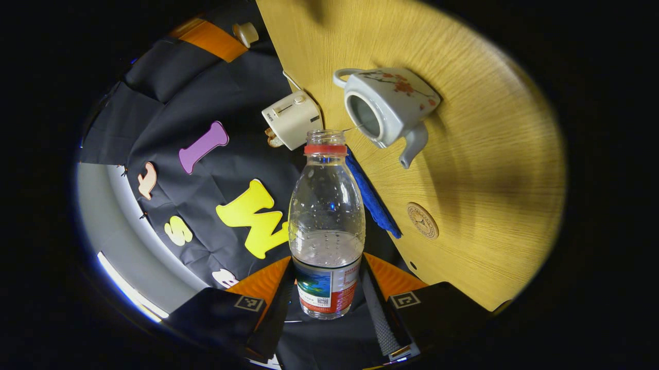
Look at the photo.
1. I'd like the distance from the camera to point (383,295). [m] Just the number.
0.076
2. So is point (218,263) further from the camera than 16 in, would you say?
yes
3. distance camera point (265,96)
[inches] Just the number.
24.3
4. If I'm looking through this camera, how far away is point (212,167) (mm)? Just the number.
631
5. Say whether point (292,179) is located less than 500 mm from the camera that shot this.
no
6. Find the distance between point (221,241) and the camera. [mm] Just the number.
680
